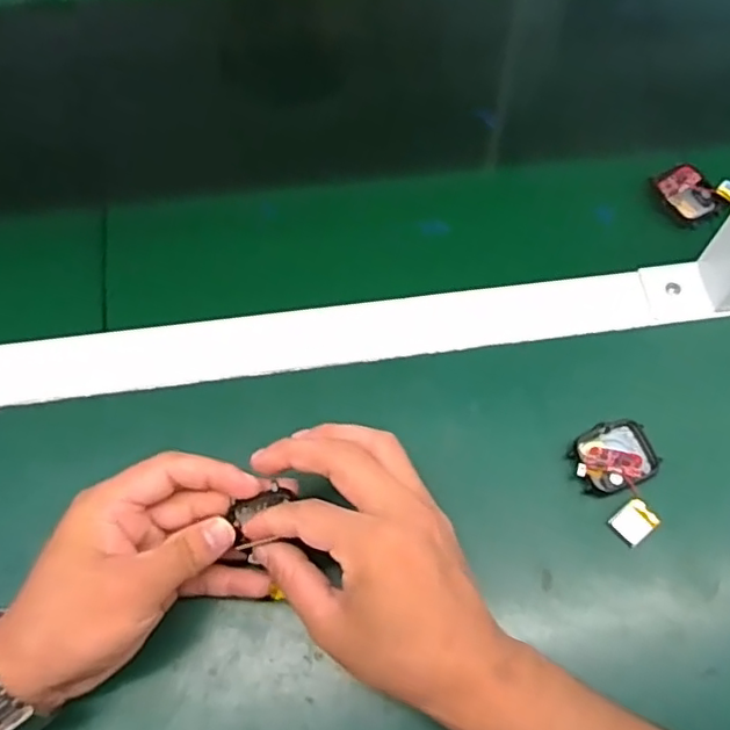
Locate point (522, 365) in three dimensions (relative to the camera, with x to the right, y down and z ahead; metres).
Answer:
(0.097, 0.000, 0.426)

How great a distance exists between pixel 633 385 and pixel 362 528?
21.0 centimetres

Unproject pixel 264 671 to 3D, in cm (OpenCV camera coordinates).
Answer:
(-5.2, 15.8, 35.4)

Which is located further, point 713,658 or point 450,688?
point 713,658

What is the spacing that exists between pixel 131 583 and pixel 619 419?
0.277m

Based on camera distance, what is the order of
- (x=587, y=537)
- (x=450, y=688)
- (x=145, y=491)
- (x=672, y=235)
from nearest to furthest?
(x=450, y=688), (x=145, y=491), (x=587, y=537), (x=672, y=235)

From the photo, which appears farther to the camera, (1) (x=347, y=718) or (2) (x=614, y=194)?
(2) (x=614, y=194)

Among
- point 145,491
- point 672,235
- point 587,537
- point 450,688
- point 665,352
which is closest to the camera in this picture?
point 450,688

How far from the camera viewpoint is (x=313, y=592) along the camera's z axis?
313mm

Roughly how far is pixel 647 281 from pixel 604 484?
145 millimetres

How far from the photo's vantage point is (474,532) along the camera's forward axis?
1.292ft

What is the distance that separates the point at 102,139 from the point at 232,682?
498 millimetres

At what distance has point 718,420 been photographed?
1.320 feet

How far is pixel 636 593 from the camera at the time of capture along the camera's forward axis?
1.197 ft

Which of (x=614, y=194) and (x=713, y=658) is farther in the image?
(x=614, y=194)

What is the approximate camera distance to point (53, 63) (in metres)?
0.606

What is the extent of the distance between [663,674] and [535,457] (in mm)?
133

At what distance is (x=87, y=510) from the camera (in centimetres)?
32.6

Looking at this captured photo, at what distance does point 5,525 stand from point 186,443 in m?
0.105

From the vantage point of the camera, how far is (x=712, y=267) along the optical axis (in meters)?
0.437

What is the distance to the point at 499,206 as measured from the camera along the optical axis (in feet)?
1.623

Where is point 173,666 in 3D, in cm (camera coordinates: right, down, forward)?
(-9.9, 15.6, 35.8)

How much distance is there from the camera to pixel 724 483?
0.383 metres
